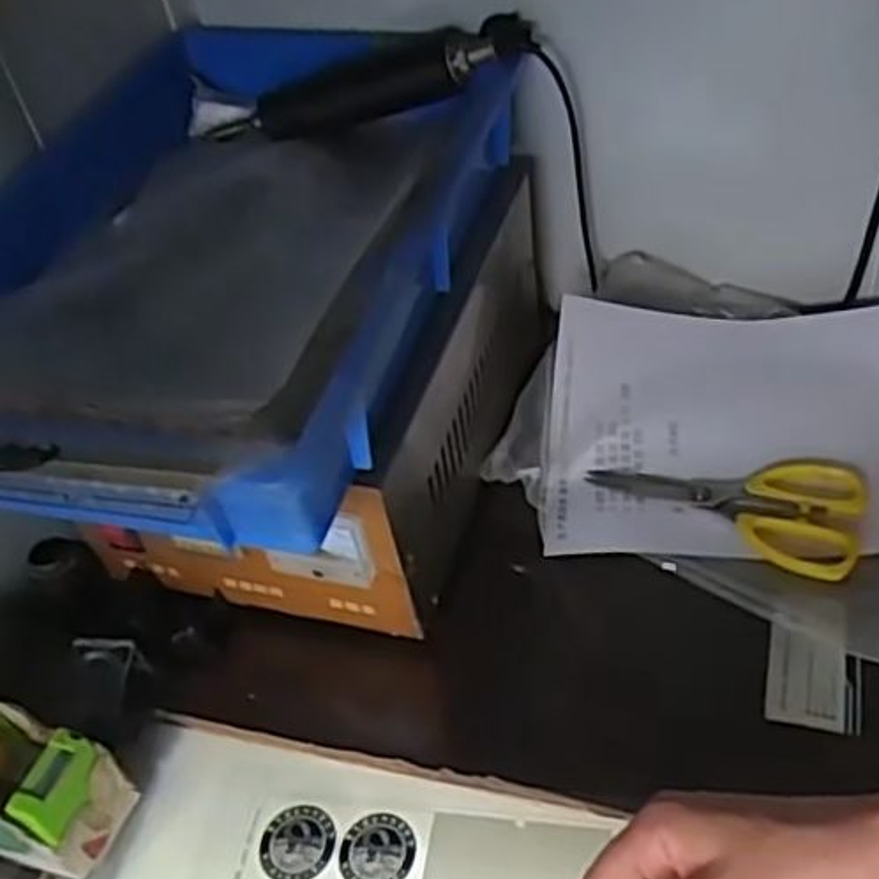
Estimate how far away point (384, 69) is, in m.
0.663
